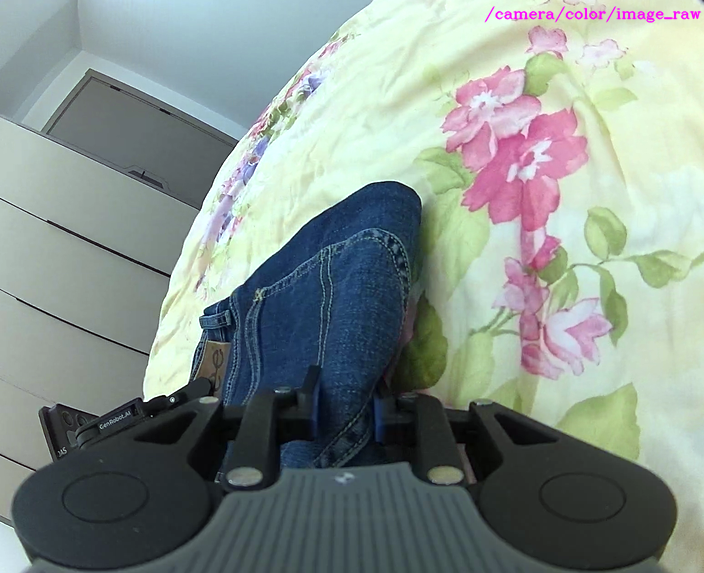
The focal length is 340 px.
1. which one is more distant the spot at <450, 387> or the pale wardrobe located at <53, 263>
the pale wardrobe located at <53, 263>
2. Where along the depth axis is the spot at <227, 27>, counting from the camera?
~1619 mm
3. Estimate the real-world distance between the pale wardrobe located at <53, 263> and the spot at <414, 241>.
~1845 mm
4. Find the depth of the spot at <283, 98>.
~669 mm
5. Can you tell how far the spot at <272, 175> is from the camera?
~416 mm
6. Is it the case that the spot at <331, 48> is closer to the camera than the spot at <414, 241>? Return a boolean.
false
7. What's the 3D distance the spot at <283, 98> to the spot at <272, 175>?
~378 mm
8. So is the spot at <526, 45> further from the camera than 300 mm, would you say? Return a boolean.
false
